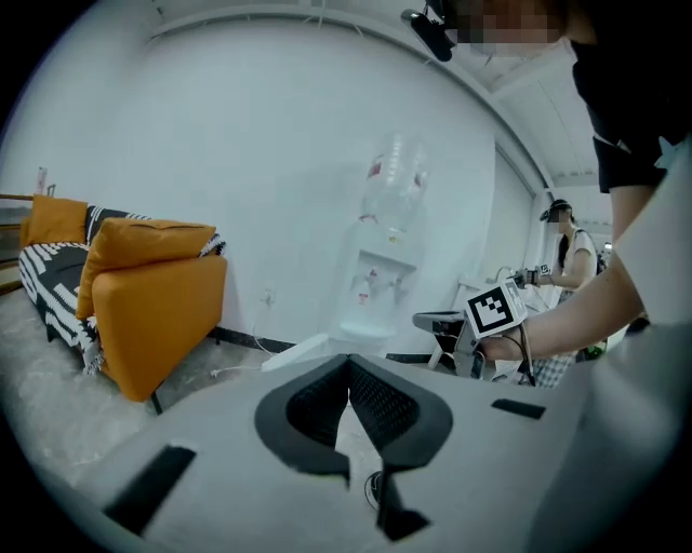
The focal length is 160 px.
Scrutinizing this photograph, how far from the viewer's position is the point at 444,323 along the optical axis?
9.70 inches

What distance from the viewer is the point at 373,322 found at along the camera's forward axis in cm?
65.3

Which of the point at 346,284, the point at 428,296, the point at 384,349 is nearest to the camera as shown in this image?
the point at 346,284

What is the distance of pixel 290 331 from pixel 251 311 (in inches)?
10.31

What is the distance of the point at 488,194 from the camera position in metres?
1.085

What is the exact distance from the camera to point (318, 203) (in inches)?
33.31

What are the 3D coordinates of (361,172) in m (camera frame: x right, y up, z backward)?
(0.094, 0.604, -0.858)

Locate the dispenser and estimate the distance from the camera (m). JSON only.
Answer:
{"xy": [378, 282], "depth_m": 0.628}

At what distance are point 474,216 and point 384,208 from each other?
1.021 metres

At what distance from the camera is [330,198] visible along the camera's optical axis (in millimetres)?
853

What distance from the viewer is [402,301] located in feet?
2.125

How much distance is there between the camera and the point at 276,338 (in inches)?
36.97

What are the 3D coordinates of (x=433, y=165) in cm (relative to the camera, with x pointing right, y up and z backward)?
(61.3, 77.1, -93.7)

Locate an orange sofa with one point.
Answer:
[150, 302]

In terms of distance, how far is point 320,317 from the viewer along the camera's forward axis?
969 millimetres

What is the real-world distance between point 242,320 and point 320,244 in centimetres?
65.6

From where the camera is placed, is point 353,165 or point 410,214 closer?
point 410,214

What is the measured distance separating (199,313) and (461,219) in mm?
1725

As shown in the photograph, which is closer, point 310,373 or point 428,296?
point 310,373
